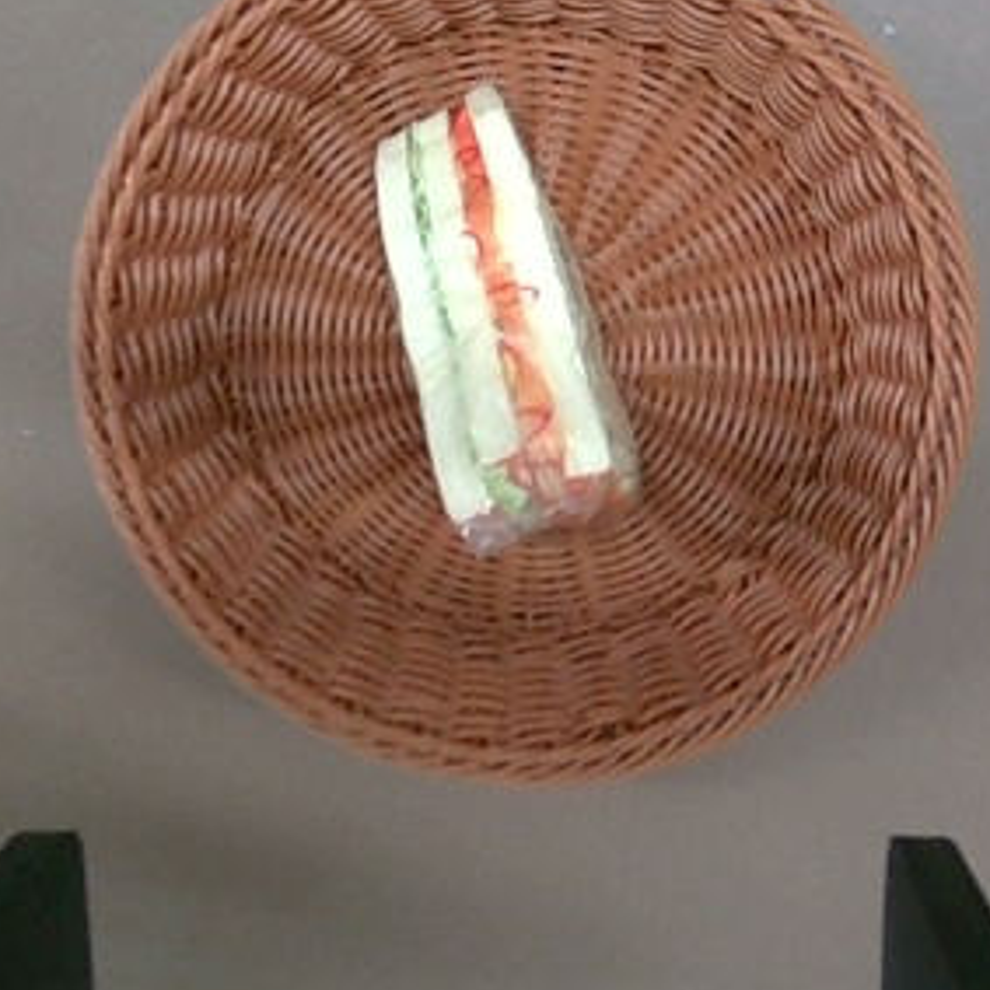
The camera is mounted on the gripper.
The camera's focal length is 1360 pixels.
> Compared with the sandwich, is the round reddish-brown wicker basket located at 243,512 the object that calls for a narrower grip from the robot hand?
No.
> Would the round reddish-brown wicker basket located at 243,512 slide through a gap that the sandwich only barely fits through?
No.
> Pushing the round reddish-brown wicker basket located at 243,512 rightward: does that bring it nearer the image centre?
Yes.
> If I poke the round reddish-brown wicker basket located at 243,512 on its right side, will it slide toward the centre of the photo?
No.
